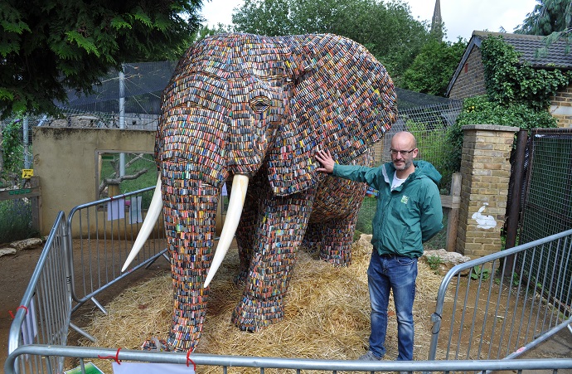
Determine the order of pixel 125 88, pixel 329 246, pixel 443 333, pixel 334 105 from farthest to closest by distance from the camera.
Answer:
pixel 125 88
pixel 329 246
pixel 443 333
pixel 334 105

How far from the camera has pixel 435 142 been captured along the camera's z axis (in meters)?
9.09

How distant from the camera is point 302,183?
10.7ft

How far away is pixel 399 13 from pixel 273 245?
37560mm

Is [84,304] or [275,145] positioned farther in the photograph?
[84,304]

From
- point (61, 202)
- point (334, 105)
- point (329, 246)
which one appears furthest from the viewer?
point (61, 202)

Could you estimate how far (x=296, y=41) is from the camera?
3445 millimetres

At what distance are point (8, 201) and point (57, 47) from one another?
6.20 meters

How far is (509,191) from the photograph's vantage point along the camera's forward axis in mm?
6242

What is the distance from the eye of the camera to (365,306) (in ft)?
13.9

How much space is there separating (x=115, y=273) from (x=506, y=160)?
18.7 ft

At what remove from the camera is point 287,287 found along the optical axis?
3.67 metres

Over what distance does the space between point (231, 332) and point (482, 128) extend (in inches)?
175

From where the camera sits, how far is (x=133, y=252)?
2934mm

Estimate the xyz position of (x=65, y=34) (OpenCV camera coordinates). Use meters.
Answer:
(-1.61, -1.11, 3.12)

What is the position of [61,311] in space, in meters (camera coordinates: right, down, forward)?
(-1.85, 1.03, 3.54)

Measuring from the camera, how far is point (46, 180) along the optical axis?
7.54 m

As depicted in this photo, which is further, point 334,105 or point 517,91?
point 517,91

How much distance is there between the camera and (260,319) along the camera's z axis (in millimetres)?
3566

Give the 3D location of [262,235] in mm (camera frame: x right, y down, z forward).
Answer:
(-190, 394, 3453)

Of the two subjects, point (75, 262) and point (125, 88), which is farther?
point (125, 88)

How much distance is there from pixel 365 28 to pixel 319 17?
3.91m

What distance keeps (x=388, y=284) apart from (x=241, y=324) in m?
1.26
